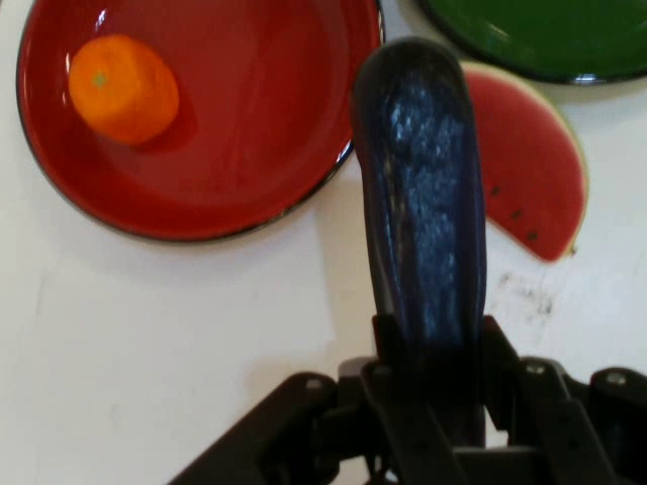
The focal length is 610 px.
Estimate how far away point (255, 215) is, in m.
0.374
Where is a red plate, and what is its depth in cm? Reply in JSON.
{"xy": [264, 68], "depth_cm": 41.8}
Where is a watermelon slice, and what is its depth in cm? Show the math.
Pixel: (536, 182)
Endpoints: (518, 78), (548, 260)
Span in the image = √((548 − 518)² + (260 − 78)²) = 184 px
Actual span ≈ 10.6 cm
Distance = focal length × actual span ÷ span in the image = 610 × 10.6 ÷ 184 = 35.1 cm
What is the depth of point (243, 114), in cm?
41.6
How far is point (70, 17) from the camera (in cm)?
43.1
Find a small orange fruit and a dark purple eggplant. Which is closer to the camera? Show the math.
Small orange fruit: pixel (124, 95), depth ≈ 38.2 cm
Dark purple eggplant: pixel (414, 128), depth ≈ 16.3 cm
Compare the depths: 16.3 < 38.2
Closer to the camera: dark purple eggplant
